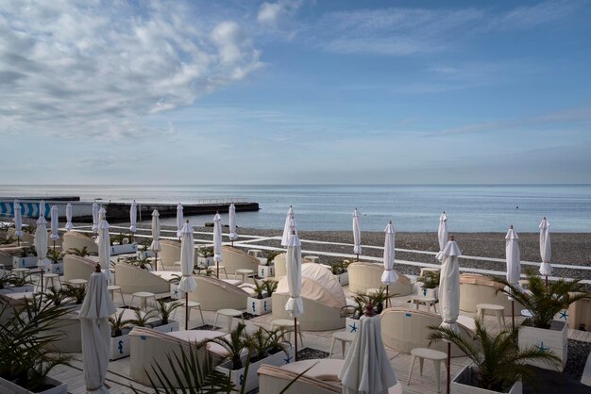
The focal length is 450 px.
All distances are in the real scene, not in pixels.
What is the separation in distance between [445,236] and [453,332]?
7688mm

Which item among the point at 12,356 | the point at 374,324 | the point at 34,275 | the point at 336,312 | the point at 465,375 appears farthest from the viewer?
the point at 34,275

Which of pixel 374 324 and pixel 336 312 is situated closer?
pixel 374 324

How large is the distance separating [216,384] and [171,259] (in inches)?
618

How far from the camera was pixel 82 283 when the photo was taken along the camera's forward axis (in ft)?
41.3

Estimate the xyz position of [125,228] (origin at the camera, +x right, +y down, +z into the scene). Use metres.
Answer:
(-13.22, 2.45, 35.28)

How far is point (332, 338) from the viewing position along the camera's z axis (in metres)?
8.70

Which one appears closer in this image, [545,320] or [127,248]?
[545,320]

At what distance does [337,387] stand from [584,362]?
18.4ft

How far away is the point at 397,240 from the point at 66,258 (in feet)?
67.9

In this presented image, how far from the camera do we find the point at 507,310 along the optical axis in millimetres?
11320

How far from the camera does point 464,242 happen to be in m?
29.4

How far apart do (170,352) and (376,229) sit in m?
46.4

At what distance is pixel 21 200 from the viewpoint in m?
50.9

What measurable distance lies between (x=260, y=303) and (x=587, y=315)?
7.53 metres

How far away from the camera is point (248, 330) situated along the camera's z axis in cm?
985

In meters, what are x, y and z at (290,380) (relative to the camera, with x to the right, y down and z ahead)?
(-0.07, 2.31, 5.73)

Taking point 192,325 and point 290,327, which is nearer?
point 290,327

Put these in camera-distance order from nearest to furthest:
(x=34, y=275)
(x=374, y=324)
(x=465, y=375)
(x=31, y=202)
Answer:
(x=374, y=324) → (x=465, y=375) → (x=34, y=275) → (x=31, y=202)

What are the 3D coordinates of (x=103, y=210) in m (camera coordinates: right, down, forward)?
(-7.78, 0.55, 18.41)

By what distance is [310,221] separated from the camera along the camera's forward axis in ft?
208

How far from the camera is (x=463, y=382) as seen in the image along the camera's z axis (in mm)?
6328

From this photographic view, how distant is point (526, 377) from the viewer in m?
5.73
